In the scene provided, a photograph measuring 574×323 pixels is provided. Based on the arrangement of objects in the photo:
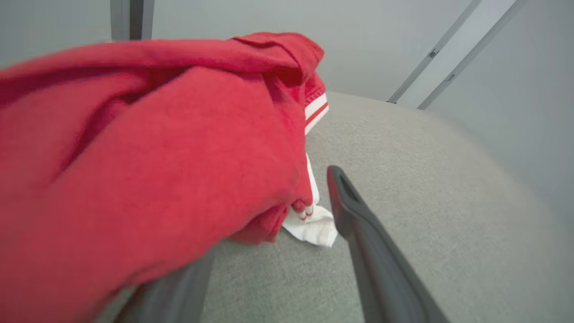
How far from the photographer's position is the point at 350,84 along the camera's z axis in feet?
3.002

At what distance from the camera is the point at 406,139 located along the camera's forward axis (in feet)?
1.135

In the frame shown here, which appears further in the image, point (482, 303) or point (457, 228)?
point (457, 228)

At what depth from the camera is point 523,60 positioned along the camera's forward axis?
2.093ft

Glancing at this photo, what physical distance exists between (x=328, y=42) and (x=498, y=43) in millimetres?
576

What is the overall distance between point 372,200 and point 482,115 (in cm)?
83.7

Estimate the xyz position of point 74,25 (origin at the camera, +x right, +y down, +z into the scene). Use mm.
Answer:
(-395, -251, 387)

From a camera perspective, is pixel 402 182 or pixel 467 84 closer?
pixel 402 182

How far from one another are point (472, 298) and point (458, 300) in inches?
0.78

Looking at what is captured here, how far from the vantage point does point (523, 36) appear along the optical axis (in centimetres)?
63.4

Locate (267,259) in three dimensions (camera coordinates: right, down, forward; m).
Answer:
(-0.010, 0.059, 0.128)

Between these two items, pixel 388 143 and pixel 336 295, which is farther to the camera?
pixel 388 143

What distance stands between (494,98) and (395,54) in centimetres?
38.0

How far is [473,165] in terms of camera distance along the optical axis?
0.393 meters

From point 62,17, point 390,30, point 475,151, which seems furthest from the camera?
point 390,30

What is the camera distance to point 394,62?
91.4cm

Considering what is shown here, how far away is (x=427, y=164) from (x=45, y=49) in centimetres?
70.0

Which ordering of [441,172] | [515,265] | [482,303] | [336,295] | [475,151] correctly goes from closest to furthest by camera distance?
[336,295], [482,303], [515,265], [441,172], [475,151]

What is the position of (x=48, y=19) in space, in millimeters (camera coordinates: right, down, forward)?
(-422, -251, 359)

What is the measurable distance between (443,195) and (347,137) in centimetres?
13.9

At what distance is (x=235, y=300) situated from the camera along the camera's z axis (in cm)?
11.0

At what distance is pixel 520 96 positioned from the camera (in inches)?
25.52

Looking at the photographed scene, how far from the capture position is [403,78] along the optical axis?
984 millimetres
